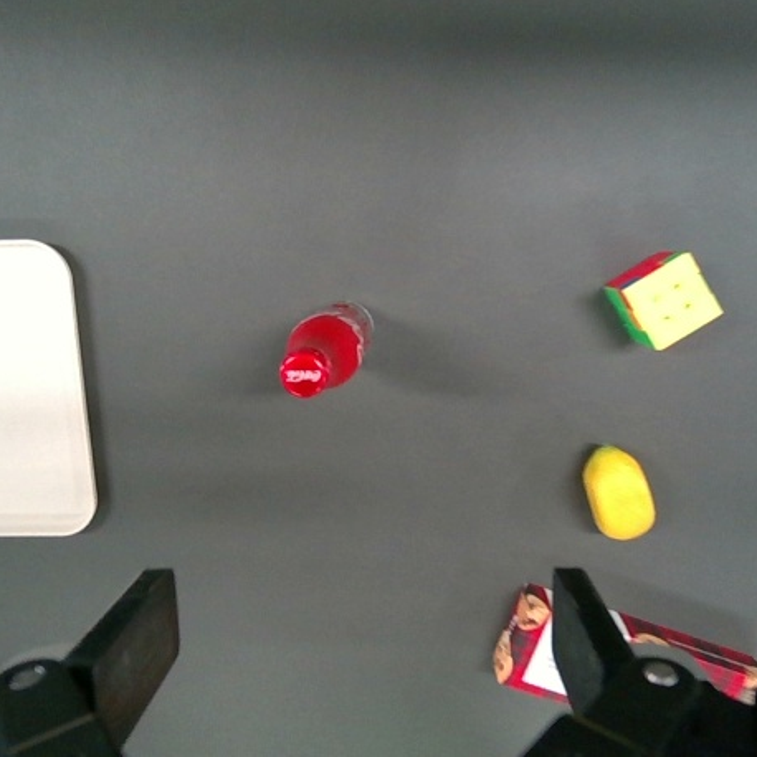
The left/right gap between the gripper fingers and the coke bottle seen at 329,342 measures 3.5 centimeters to the left.
From the end effector fingertips to the colourful puzzle cube seen at 663,301 it is 40.4 centimeters.
Looking down the gripper's axis, the fingertips are behind the coke bottle seen at 329,342 by 26.0 centimeters.
In this camera frame, the fingers aim at the coke bottle seen at 329,342 once they move up.
